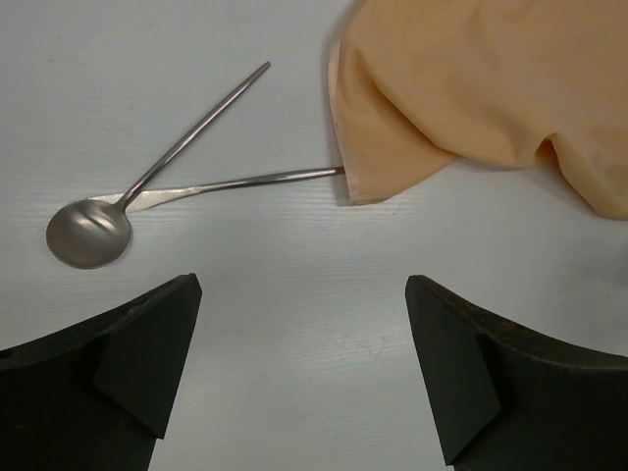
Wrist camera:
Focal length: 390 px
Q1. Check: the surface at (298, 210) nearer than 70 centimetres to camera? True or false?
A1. true

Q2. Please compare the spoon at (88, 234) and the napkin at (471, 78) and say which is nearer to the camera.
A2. the spoon

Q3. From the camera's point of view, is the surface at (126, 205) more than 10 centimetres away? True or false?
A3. true

